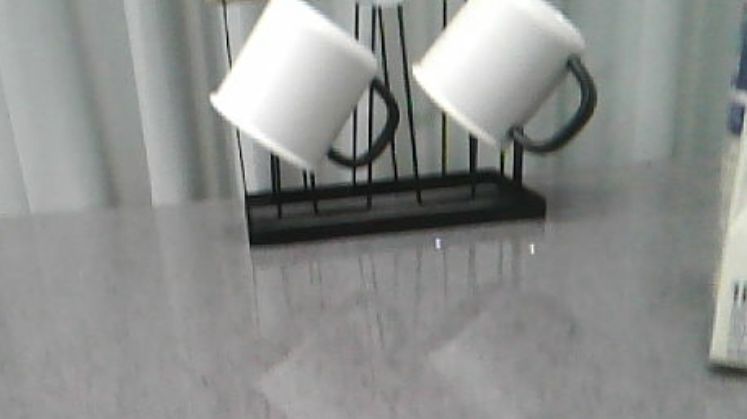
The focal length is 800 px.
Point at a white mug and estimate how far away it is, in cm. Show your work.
Location: (509, 44)
Edges: (451, 21), (583, 126)
Span in the image = √((583 − 451)² + (126 − 21)²) = 169 px
True span ≈ 11.3 cm
Depth = focal length × true span / span in the image = 800 × 11.3 / 169 = 53.5 cm
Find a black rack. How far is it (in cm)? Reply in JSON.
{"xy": [447, 198], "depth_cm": 66.0}
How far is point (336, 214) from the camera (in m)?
0.64
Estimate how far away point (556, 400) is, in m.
0.34
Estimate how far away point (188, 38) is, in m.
0.71
